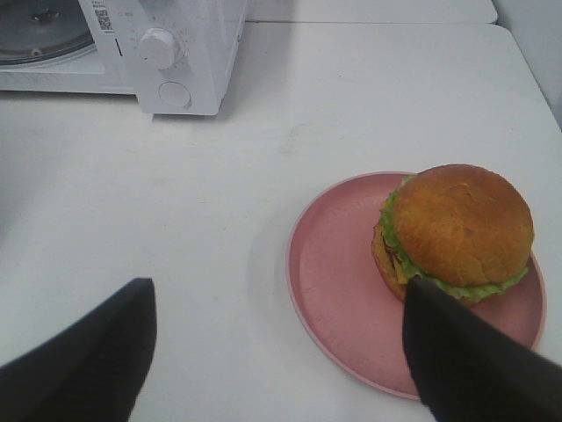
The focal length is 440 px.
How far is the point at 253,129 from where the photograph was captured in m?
0.53

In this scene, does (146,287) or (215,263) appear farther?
(215,263)

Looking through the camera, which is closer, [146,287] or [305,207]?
[146,287]

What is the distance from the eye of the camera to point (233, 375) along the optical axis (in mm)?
344

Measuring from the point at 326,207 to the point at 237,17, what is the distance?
0.32 metres

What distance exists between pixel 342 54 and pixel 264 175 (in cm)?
25.8

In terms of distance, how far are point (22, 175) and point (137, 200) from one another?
0.458ft

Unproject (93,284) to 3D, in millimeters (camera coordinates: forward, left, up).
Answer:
(400, 169, -82)

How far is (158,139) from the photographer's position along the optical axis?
20.59 inches

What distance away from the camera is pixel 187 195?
0.47m

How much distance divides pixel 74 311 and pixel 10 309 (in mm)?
56

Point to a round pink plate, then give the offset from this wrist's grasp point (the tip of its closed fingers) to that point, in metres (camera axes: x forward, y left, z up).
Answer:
[334, 291], offset (0.263, -0.046, -0.054)

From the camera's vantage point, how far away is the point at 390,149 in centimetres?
50.4

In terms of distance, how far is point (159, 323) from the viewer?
0.37 meters

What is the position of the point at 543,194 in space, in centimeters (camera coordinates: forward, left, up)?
(45.9, -27.3, -0.1)

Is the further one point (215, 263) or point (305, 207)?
point (305, 207)

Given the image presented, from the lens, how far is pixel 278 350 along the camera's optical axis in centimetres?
35.7

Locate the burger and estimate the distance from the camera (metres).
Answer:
(457, 230), 0.315 metres

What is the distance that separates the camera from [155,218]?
44.7 centimetres
